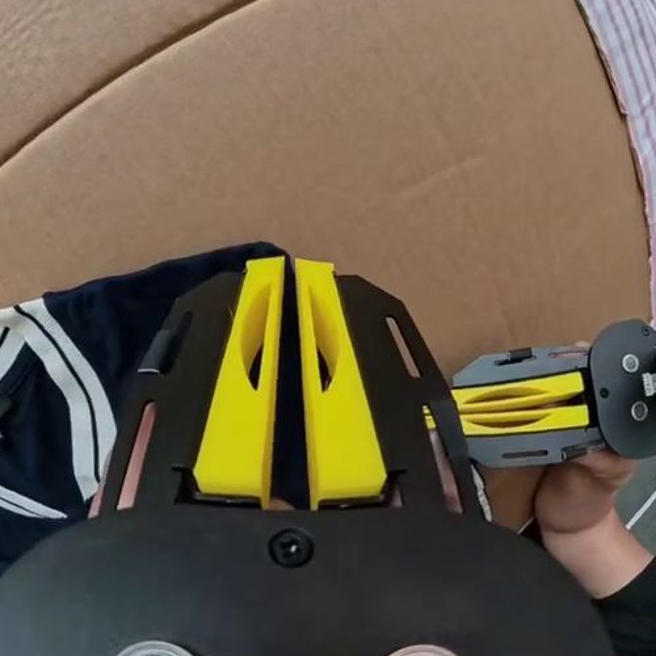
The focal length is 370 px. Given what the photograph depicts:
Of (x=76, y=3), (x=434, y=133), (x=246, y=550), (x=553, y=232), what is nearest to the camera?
(x=246, y=550)

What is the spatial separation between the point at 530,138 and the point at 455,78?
0.099 meters

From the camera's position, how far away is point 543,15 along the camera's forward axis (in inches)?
9.79

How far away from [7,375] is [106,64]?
0.817 ft

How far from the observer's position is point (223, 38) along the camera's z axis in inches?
7.60

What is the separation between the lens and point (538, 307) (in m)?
0.364

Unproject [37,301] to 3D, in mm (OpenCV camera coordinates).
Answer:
(-203, -11, 209)

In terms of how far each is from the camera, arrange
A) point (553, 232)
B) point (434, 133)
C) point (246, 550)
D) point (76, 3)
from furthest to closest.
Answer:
point (553, 232)
point (434, 133)
point (76, 3)
point (246, 550)

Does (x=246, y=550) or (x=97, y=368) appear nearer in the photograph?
(x=246, y=550)

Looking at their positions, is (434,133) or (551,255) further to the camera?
(551,255)

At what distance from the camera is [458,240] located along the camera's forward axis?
30.5 centimetres

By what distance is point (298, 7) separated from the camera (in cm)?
19.8

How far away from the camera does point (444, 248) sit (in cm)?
30.3

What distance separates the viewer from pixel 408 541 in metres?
0.056

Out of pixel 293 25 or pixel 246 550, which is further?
pixel 293 25

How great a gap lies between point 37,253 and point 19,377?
0.102 meters

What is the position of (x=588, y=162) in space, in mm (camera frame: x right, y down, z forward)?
(291, -163, 321)

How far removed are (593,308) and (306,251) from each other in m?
0.375

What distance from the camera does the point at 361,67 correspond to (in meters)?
0.228

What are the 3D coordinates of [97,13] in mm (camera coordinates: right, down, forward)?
(-153, -208, 156)

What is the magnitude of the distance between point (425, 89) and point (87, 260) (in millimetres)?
290

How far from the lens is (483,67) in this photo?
0.254 meters

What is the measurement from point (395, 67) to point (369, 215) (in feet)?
0.392
